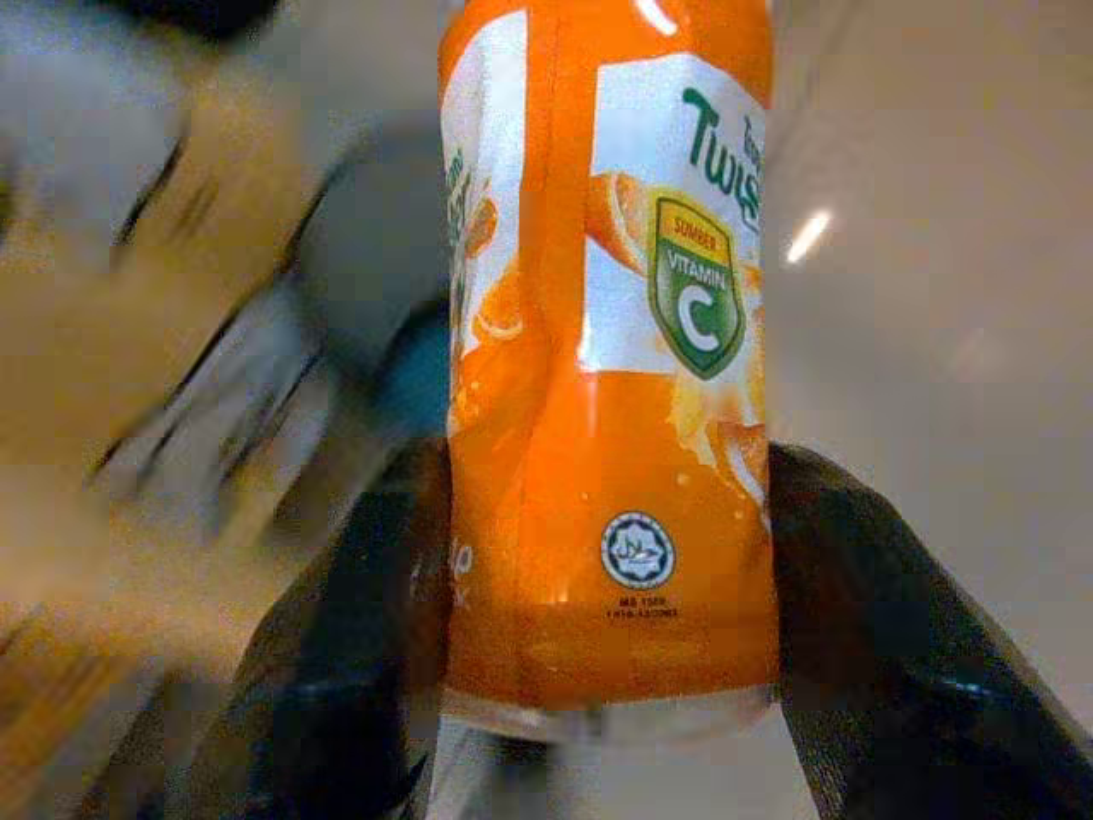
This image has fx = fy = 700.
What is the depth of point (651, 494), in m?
0.077
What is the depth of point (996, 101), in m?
0.838
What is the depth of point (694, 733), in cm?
7.9
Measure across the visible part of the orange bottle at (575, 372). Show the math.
Actual size ≈ 4.2 cm
Edge pixels: (449, 373), (763, 371)
Size in the image = √((763 − 449)² + (373 − 371)²) = 314 px
